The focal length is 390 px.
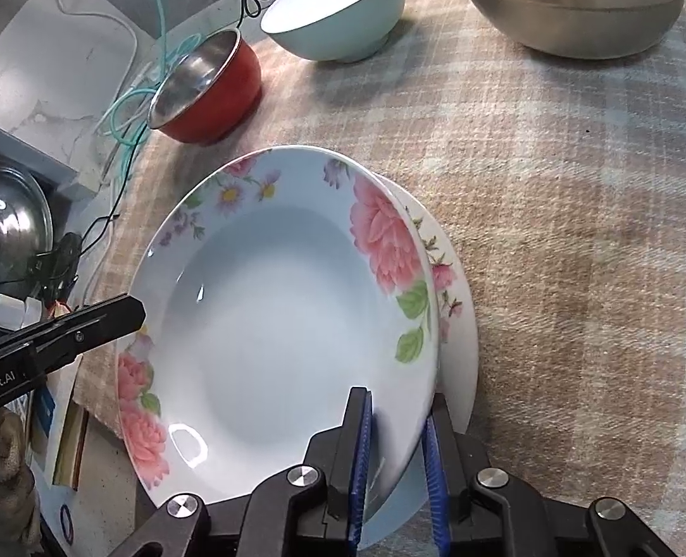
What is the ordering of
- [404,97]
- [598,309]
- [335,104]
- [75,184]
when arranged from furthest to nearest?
[75,184] → [335,104] → [404,97] → [598,309]

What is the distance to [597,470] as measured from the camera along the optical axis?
11.9cm

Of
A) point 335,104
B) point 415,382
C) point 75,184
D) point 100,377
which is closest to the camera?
point 415,382

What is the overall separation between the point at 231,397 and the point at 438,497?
128 mm

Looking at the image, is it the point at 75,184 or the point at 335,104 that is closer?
the point at 335,104

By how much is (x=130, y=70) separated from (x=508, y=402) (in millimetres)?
744

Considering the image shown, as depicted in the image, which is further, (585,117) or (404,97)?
(404,97)

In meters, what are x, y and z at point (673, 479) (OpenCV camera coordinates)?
(0.133, 0.082, 0.100)

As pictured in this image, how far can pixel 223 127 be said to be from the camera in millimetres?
294

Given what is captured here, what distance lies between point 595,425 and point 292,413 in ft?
0.417

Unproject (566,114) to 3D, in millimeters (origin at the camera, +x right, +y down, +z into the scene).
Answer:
(115, -90, 168)

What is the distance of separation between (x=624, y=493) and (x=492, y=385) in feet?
0.256

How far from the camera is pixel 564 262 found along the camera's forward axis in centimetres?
15.2

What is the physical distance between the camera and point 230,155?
0.297 metres

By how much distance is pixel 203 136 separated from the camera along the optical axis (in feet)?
0.969

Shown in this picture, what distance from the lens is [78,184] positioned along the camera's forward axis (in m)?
0.523

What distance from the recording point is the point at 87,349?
0.161 meters

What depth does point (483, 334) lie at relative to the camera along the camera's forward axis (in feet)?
0.530

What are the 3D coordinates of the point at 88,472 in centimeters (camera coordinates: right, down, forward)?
(-31.0, 21.8, 34.5)

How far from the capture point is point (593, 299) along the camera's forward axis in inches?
5.57

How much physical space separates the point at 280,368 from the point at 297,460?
41 millimetres

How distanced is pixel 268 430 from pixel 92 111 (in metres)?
0.634
